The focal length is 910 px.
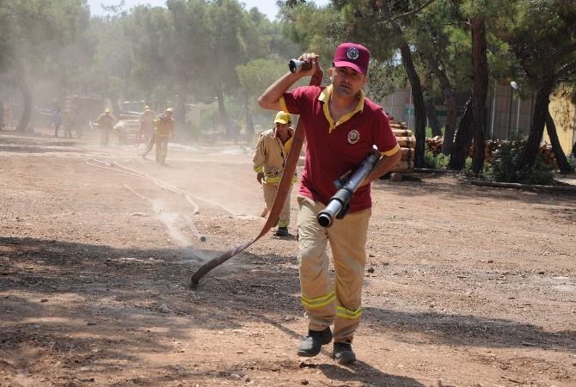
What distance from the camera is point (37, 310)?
20.6ft

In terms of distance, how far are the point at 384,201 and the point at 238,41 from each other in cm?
4559

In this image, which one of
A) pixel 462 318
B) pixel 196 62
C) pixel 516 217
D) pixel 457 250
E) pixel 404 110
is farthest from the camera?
pixel 196 62

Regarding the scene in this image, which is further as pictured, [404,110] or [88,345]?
[404,110]

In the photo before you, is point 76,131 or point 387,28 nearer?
point 387,28

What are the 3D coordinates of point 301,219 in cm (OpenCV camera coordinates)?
(8, 16, 555)

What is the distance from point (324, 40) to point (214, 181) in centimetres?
563

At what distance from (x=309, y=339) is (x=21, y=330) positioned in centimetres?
177

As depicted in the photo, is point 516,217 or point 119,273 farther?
point 516,217

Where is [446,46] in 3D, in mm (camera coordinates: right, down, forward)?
(5380, -4972, 30828)

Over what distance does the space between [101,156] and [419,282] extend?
74.6ft

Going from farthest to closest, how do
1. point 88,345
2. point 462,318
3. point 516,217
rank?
point 516,217 > point 462,318 > point 88,345

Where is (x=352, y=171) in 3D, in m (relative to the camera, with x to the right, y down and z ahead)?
(0.38, -0.13, 5.32)

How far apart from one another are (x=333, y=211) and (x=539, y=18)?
661 inches

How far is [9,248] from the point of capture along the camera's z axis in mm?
9570

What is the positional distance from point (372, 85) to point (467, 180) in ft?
31.7

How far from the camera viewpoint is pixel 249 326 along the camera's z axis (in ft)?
21.0

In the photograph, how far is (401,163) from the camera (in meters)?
24.9

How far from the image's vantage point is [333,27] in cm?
2506

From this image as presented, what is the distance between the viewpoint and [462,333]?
6875 mm

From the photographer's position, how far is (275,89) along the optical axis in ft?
18.2

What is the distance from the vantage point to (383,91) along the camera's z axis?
36250 mm

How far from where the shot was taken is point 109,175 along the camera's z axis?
21734 mm
